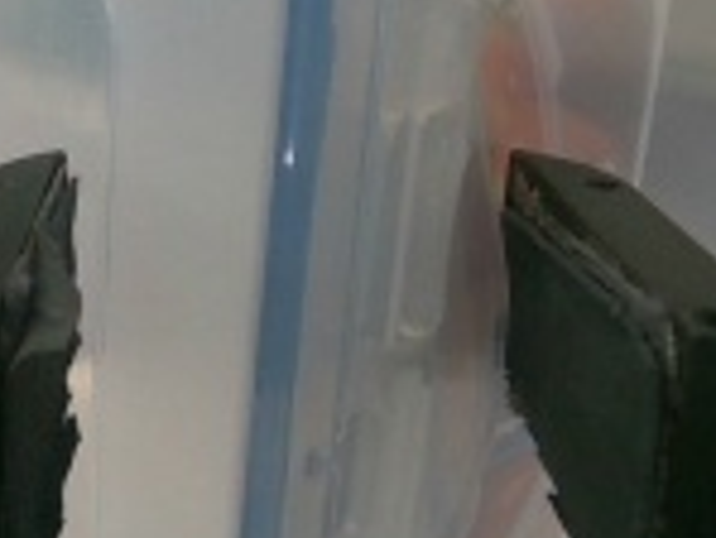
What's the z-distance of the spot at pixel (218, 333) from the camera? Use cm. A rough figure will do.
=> 9cm
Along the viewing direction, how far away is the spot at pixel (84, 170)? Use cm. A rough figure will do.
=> 11cm
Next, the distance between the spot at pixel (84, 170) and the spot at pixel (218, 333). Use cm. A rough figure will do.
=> 3cm
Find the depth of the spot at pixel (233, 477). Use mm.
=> 94mm
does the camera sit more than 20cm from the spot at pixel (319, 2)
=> No
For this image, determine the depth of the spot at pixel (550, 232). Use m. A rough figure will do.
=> 0.10m
